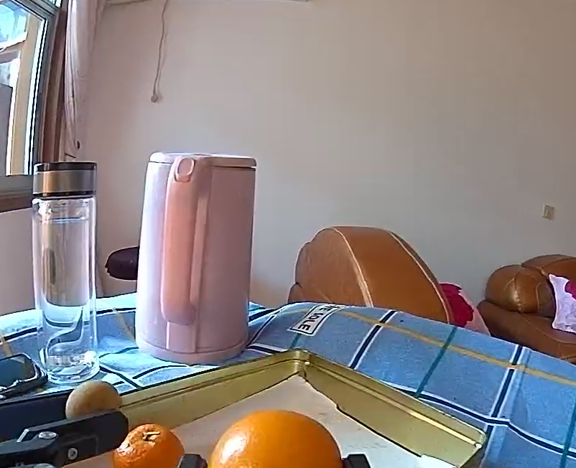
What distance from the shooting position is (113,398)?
184 mm

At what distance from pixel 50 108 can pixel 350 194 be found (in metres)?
1.716

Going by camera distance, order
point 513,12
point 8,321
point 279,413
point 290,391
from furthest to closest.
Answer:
1. point 513,12
2. point 8,321
3. point 290,391
4. point 279,413

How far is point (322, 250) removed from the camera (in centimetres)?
176.4

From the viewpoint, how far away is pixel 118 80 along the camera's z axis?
95.77 inches

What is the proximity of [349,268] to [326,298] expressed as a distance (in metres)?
0.249

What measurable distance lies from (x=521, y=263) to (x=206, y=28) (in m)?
2.410

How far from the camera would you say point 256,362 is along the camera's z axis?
355mm

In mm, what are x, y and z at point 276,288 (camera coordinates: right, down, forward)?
(-70, 326, 2605)

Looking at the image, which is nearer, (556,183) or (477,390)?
(477,390)

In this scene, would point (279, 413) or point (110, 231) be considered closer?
point (279, 413)

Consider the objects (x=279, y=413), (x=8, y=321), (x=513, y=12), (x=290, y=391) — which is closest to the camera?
(x=279, y=413)

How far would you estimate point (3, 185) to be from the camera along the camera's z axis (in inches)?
66.44

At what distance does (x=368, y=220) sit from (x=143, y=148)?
4.530ft

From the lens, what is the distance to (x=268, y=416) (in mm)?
105

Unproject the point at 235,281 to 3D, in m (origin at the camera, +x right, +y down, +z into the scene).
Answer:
(-0.058, 0.052, 0.484)

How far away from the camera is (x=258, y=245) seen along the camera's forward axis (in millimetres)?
2579

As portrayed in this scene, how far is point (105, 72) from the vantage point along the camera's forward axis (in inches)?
95.29

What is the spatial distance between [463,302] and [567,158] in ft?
4.938

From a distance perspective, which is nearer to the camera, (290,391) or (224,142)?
(290,391)

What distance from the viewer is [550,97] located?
2519 mm

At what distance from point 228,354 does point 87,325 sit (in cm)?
16.3

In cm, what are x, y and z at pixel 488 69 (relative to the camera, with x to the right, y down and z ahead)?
(124.9, -112.5, 250.2)
